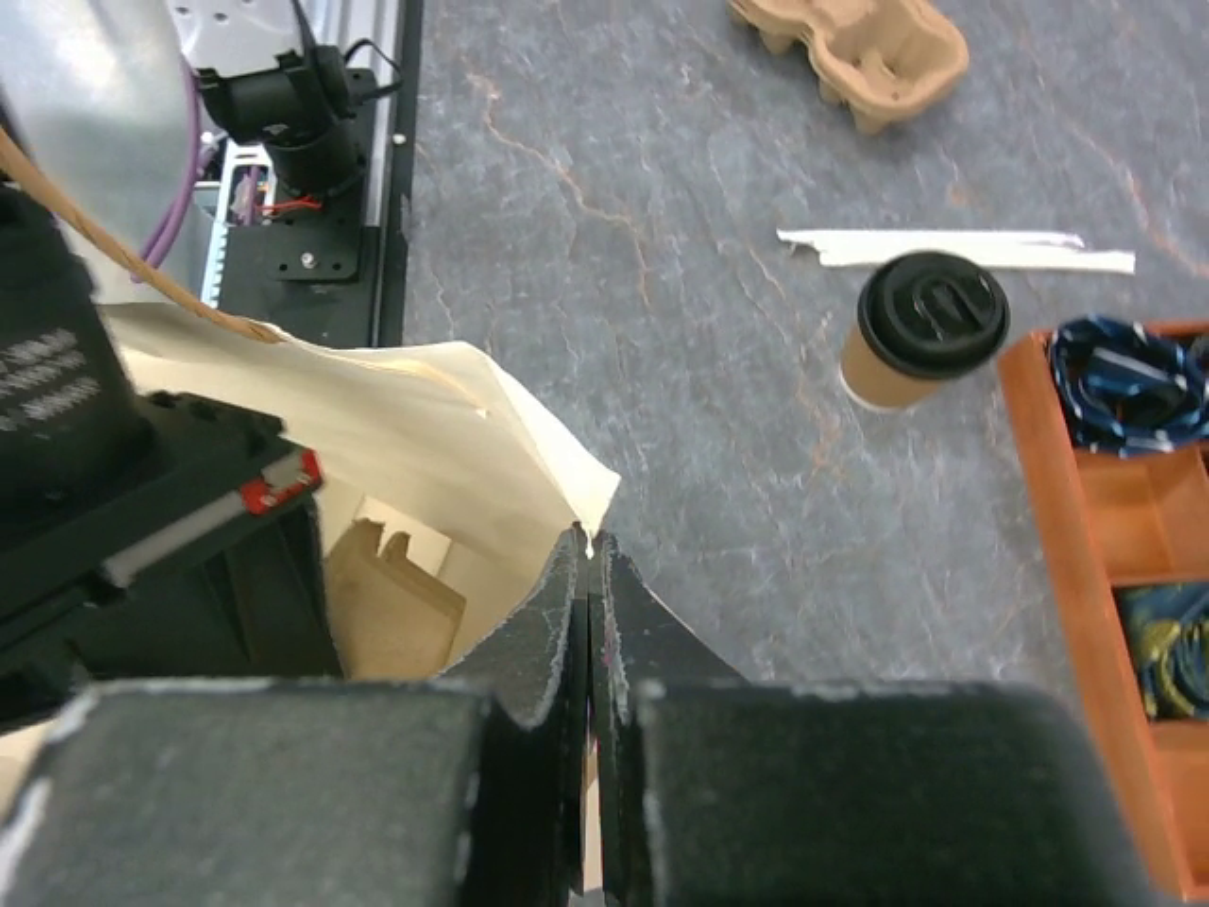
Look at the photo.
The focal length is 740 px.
- What's the actual width across the black lid near <934, 320>? Measure in mm.
= 88
